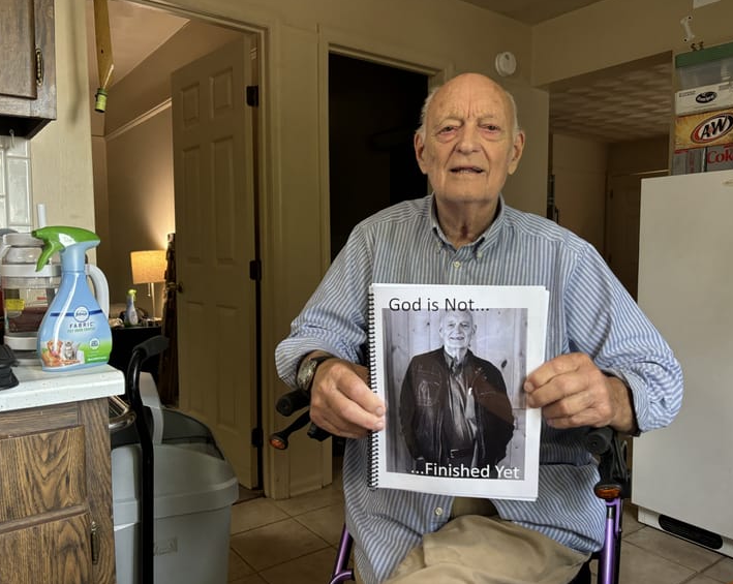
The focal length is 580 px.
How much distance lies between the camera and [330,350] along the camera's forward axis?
3.51ft

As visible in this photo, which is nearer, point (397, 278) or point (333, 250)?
point (397, 278)

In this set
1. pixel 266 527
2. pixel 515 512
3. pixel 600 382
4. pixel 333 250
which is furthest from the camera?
pixel 333 250

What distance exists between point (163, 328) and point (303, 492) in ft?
6.40

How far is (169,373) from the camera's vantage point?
13.6 ft

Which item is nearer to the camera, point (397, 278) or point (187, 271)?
point (397, 278)

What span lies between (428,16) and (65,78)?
6.28 ft

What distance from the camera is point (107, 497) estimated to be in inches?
44.4

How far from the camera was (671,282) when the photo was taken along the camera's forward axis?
2185 millimetres

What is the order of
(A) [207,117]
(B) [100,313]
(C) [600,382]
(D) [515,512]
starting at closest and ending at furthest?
(C) [600,382]
(D) [515,512]
(B) [100,313]
(A) [207,117]

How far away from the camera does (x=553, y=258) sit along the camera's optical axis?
1055 millimetres

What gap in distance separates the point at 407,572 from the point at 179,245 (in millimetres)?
2548

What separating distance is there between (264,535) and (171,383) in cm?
212

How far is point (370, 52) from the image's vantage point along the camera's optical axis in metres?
2.78

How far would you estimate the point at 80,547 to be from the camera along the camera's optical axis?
1.10m

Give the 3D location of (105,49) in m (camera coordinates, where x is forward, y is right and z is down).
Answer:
(1.70, -0.76, -0.71)

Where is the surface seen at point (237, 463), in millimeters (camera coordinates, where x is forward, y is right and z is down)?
(2762, -613, 814)

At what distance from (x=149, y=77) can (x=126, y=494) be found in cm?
432

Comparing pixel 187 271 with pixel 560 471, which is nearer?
pixel 560 471

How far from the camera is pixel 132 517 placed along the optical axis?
127 cm

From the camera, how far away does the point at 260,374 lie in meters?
2.63

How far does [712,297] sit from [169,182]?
391 centimetres

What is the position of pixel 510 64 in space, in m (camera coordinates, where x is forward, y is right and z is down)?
(3.29, 0.81, -1.28)
